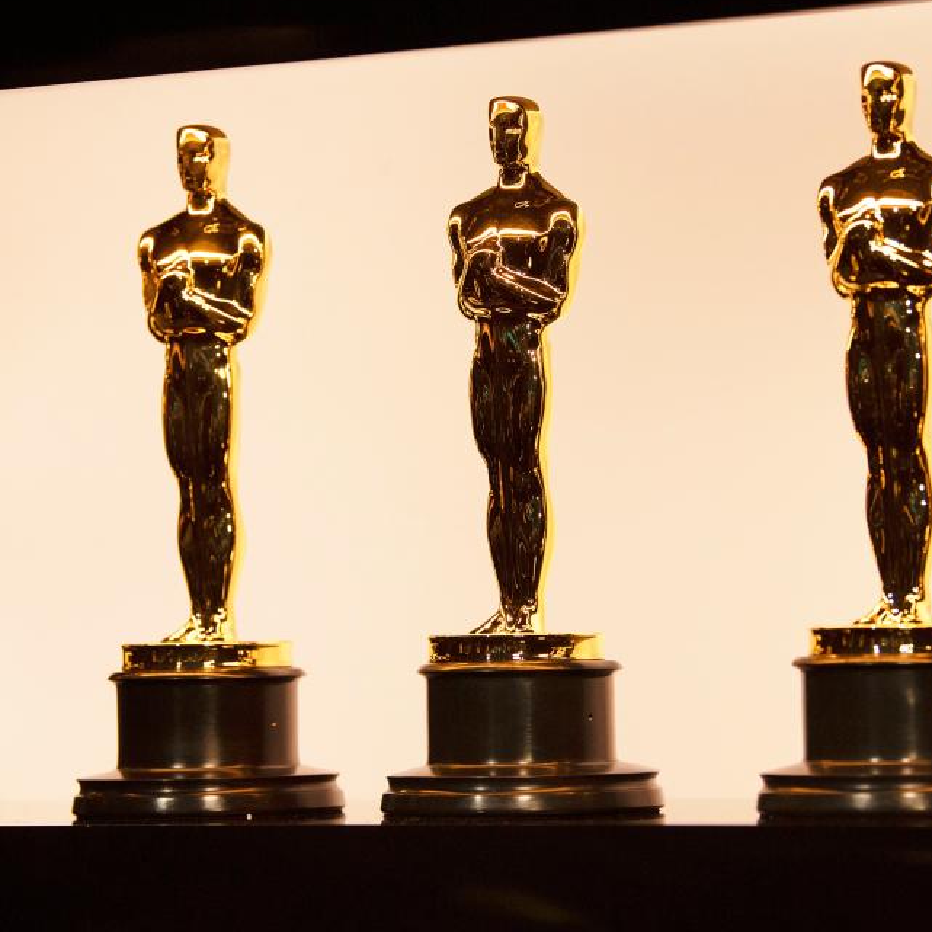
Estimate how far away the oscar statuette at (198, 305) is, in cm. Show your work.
Endpoints: (211, 128), (207, 822)
Real size ~ 32.8 cm
Size in the image = sqrt((211 - 207)**2 + (822 - 128)**2) = 694 px
Focal length ~ 4590 px
Depth = focal length * real size / size in the image = 4590 * 32.8 / 694 = 216.9 cm
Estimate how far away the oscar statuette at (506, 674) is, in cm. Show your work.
Endpoints: (524, 99), (520, 817)
Real size ~ 33.1 cm
Size in the image = sqrt((524 - 520)**2 + (817 - 99)**2) = 718 px
Depth = focal length * real size / size in the image = 4590 * 33.1 / 718 = 211.6 cm
